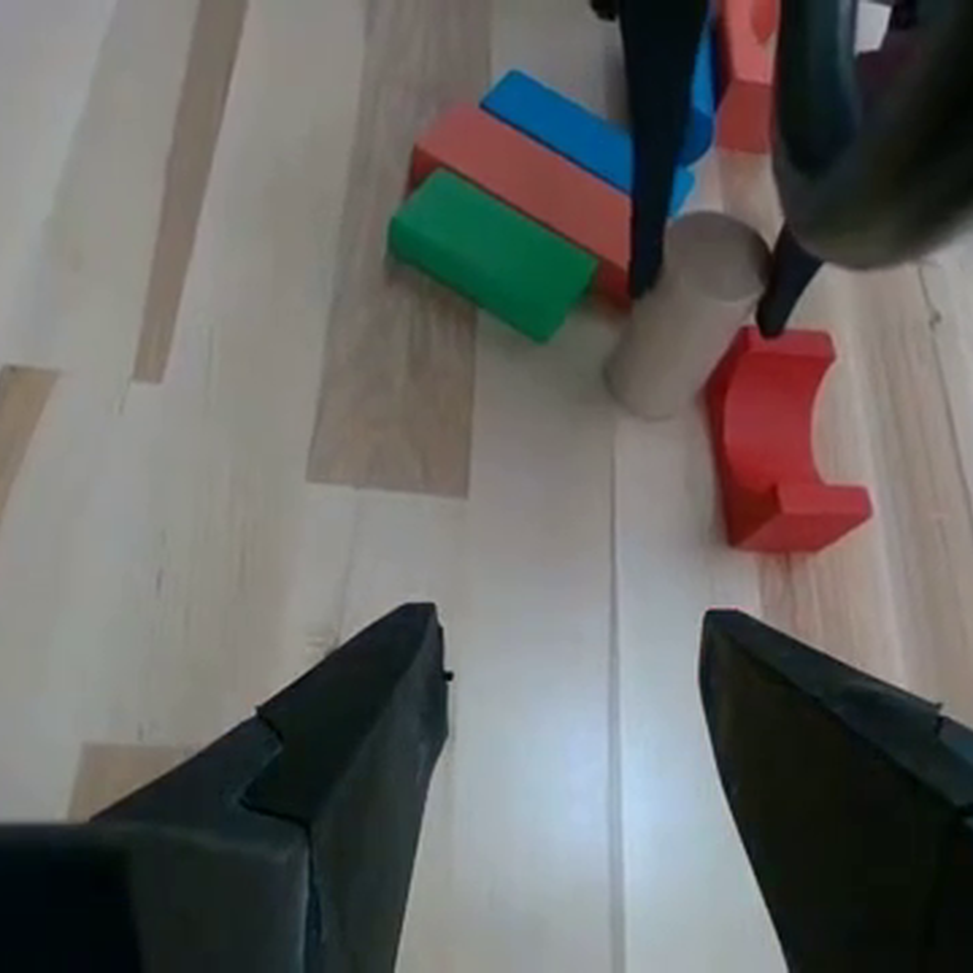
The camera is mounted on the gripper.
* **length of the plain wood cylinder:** 6.5 centimeters
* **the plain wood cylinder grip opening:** 2.6 centimeters
